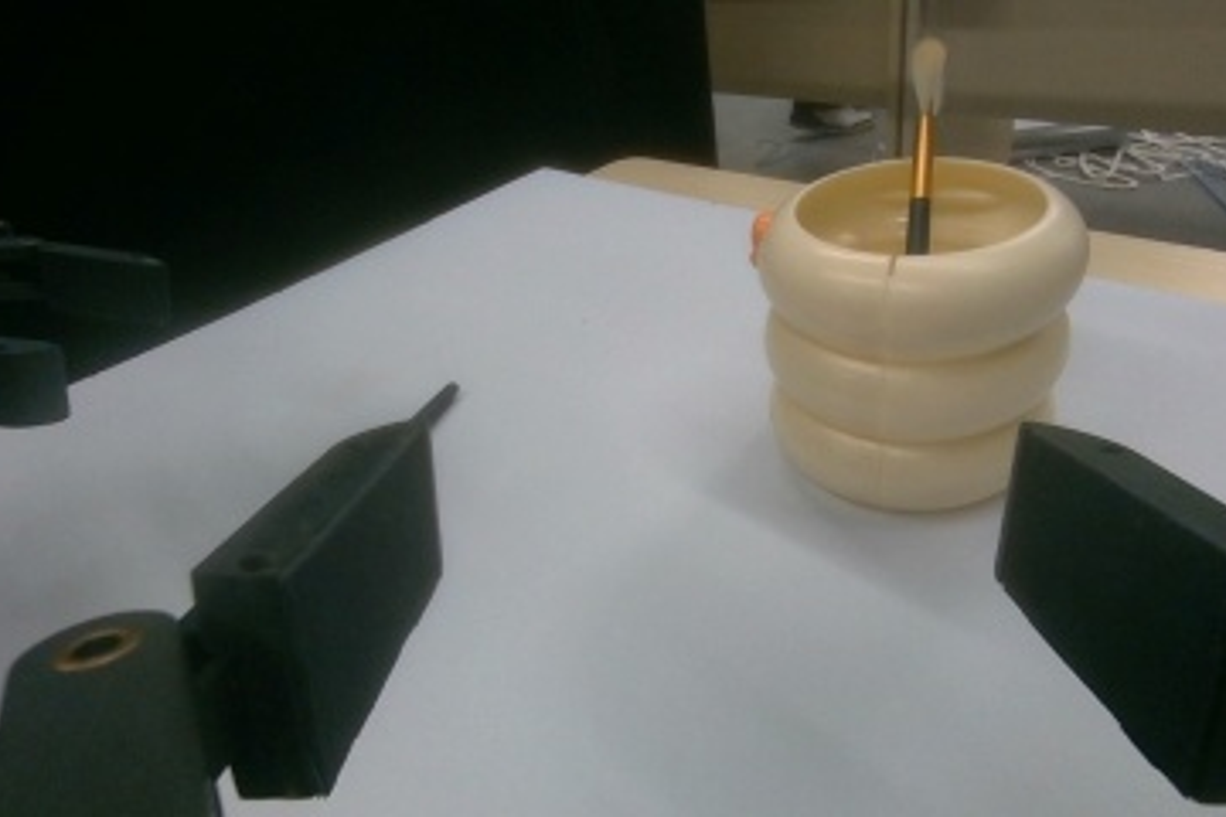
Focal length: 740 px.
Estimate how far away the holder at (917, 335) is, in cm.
23.4
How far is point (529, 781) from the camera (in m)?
0.208
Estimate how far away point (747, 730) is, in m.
0.210
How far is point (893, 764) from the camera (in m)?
0.196
